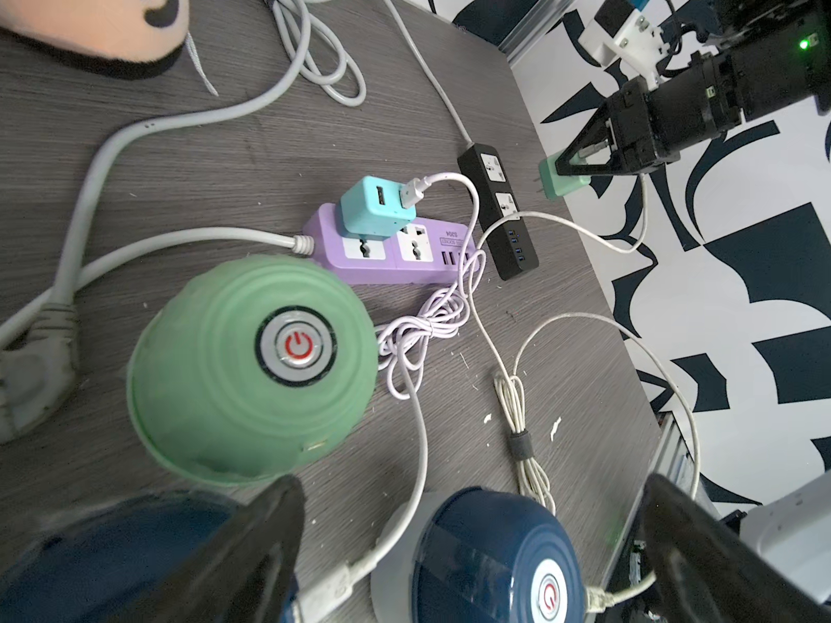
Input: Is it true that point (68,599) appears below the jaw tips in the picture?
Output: yes
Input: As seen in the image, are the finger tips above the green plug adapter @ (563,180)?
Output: no
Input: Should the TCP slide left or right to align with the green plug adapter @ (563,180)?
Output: right
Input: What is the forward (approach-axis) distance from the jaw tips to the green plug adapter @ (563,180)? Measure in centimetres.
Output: 32.3
